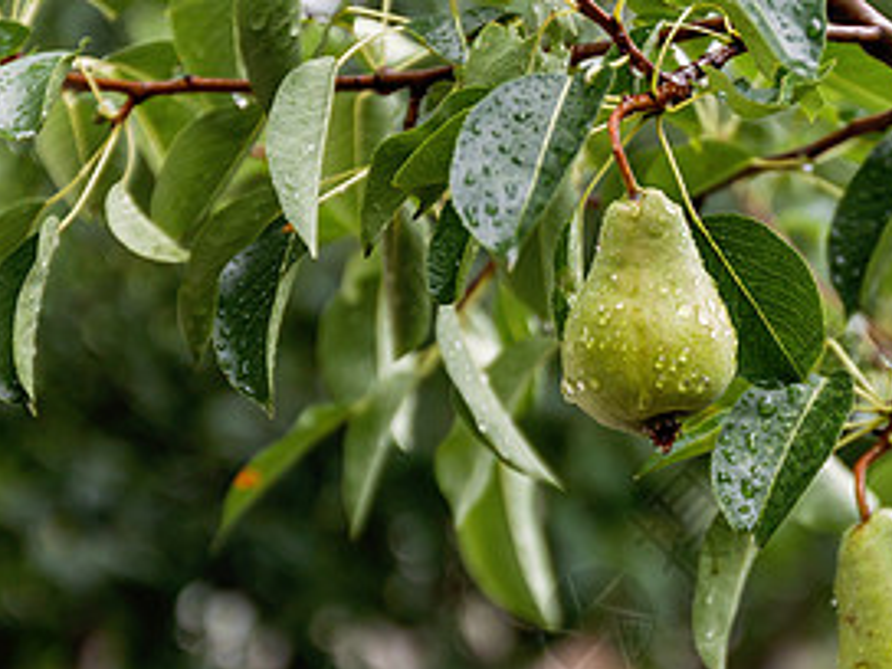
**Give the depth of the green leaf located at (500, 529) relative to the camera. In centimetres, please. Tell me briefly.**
Roughly 91.9 cm from the viewpoint.

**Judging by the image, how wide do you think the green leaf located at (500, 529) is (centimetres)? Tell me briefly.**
Probably around 3.2 cm.

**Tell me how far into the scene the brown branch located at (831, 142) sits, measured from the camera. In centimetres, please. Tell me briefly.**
Looks like 81.1 cm.

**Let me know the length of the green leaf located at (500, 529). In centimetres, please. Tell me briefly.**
It comes to about 8.0 cm.

